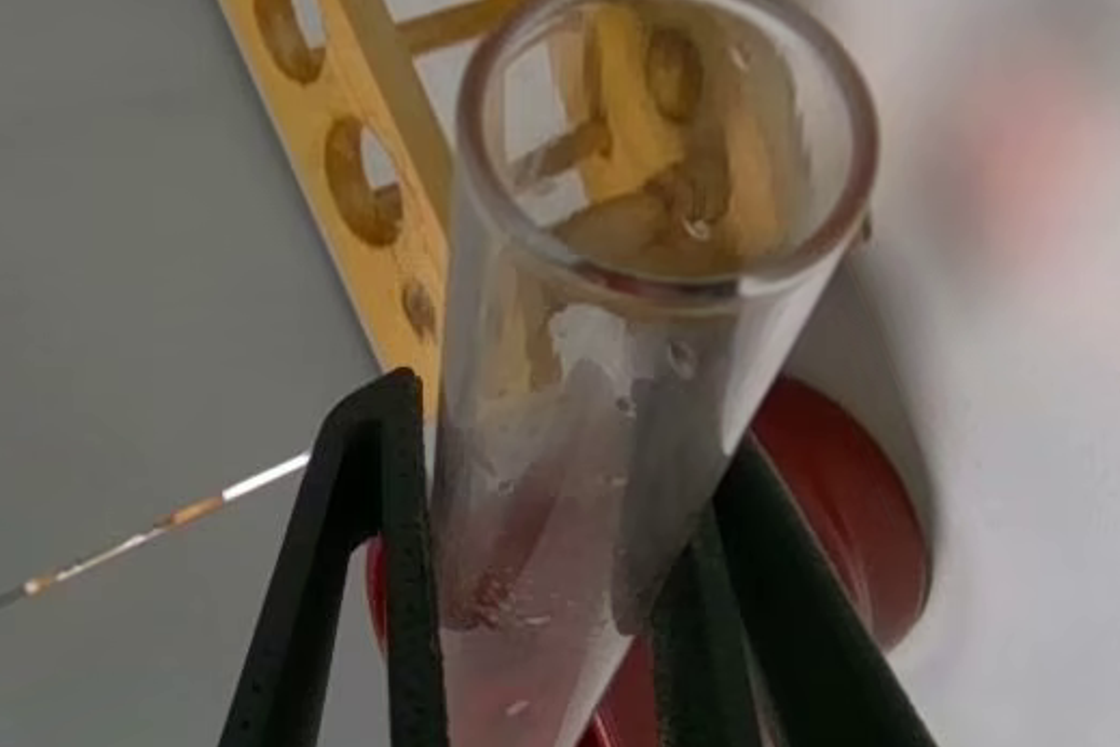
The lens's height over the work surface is 19.5cm.
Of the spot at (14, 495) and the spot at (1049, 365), the spot at (1049, 365) is lower.
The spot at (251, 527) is 6.3cm above the work surface.
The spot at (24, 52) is 6.7cm above the work surface.
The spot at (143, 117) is 4.0cm above the work surface.
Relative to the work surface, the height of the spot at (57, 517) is 11.7cm.
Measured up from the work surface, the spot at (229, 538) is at 7.1cm.
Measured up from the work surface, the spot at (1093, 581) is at 0.0cm.
